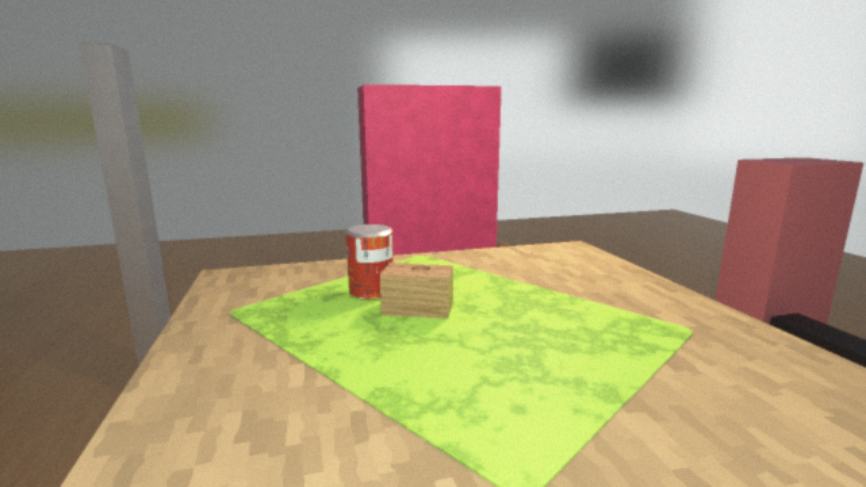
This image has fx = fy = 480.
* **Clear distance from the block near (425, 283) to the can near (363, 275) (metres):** 0.010
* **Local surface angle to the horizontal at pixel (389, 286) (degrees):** 90
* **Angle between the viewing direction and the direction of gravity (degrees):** 75
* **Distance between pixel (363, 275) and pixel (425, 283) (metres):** 0.117
